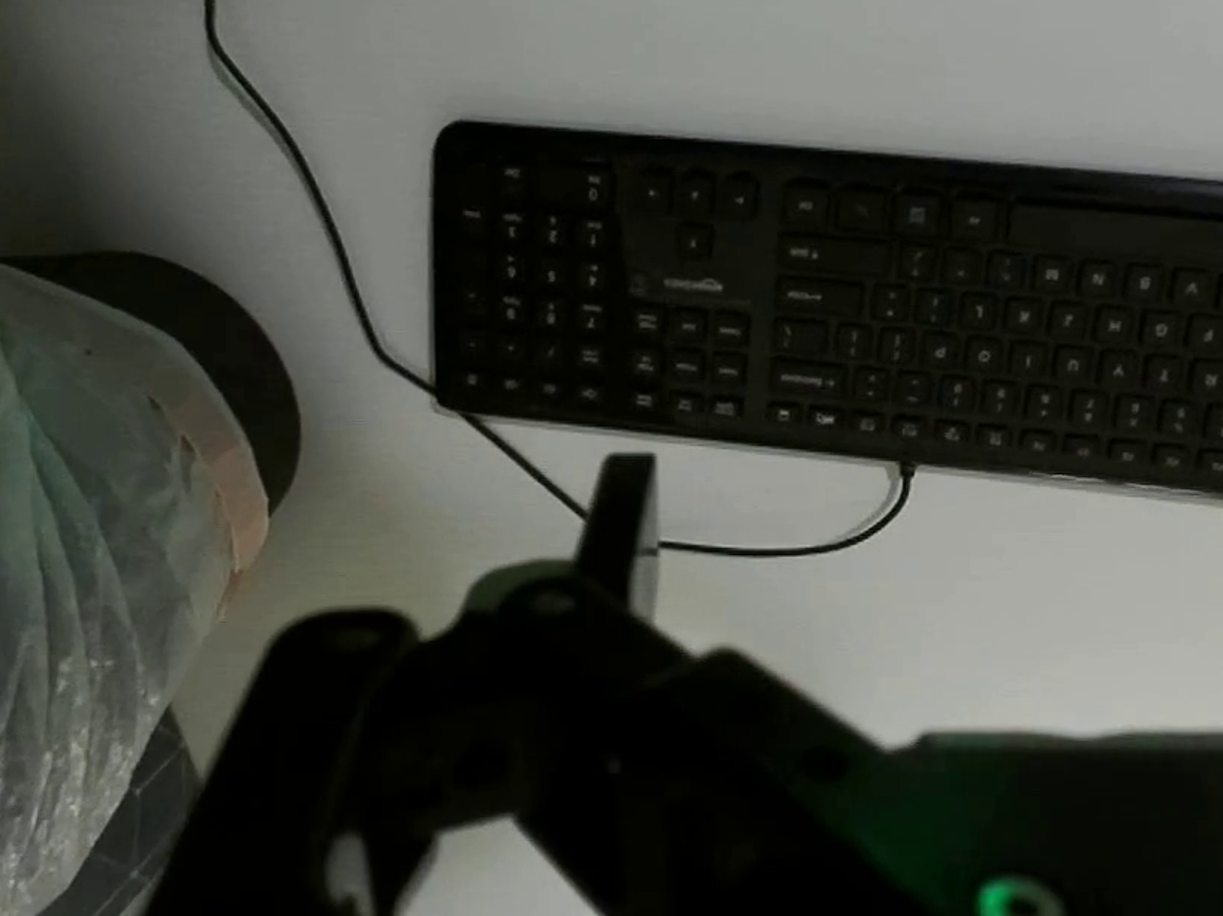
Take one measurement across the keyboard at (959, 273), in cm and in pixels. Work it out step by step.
True size ≈ 13.4 cm
Opposite edges: (941, 466), (970, 163)
Apparent size = sqrt((970 - 941)^2 + (466 - 163)^2) = 304 px
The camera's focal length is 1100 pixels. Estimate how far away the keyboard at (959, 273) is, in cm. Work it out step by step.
Distance = focal length * true size / apparent size = 1100 * 13.4 / 304 = 48.5 cm
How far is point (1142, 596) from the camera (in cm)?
52.5
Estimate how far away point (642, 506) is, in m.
0.14
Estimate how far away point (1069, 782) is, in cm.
9.1
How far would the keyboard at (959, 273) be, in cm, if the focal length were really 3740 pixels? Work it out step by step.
Distance = focal length * true size / apparent size = 3740 * 13.4 / 304 = 164.9 cm
